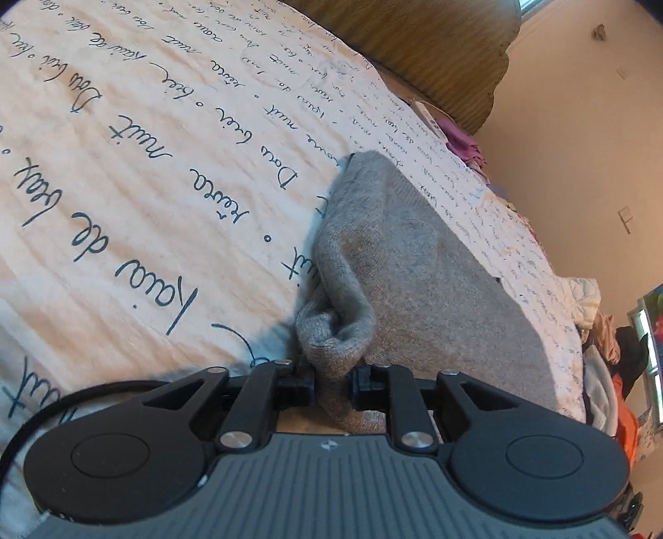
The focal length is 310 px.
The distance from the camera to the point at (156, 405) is 7.2 centimeters.
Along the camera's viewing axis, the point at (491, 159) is 192.3 centimeters out.
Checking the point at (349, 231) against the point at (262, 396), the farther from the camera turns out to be the point at (349, 231).
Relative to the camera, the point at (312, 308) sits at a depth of 15.7 centimeters.
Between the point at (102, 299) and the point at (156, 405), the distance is 5.4 centimeters.
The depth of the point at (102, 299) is 9.7 centimeters.
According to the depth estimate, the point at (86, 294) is 9.3 centimeters from the camera.
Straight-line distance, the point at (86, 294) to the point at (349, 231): 15.0 centimeters.
